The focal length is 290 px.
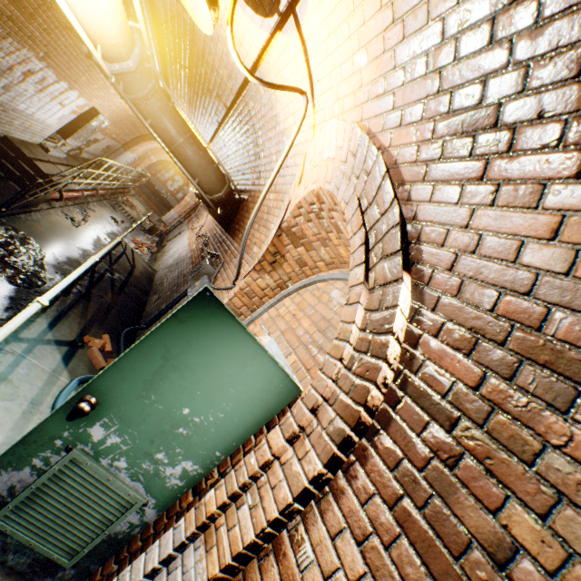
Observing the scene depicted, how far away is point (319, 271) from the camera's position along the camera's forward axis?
319cm

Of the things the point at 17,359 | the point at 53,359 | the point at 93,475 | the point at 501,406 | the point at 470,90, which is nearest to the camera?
the point at 501,406

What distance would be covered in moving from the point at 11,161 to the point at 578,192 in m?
9.86

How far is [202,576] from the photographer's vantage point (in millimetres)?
1324

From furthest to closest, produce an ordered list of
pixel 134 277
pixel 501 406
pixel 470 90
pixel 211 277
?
1. pixel 134 277
2. pixel 211 277
3. pixel 470 90
4. pixel 501 406

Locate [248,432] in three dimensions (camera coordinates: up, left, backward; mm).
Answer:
(-991, 295, -2027)

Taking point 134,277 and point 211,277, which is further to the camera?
point 134,277

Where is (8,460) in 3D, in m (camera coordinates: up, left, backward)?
(-1.01, 1.67, -1.72)

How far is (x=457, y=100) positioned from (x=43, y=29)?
6724 millimetres

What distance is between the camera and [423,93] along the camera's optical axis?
4.49ft

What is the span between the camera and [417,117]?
1.43 meters

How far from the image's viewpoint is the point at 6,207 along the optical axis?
20.0ft

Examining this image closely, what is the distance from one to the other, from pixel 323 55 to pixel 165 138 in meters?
2.91

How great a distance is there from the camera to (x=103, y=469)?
6.02ft

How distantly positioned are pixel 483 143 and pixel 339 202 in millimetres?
1014

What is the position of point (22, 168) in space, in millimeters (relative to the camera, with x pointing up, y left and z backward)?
(2898, 6367, -6895)

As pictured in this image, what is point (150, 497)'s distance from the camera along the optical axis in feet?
6.42

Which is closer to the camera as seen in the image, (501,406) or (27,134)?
(501,406)

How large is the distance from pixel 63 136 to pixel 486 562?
38.5 feet

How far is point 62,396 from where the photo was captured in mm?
2979

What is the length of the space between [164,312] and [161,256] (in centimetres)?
726

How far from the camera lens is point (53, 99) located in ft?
22.4

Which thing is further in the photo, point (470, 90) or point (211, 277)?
point (211, 277)
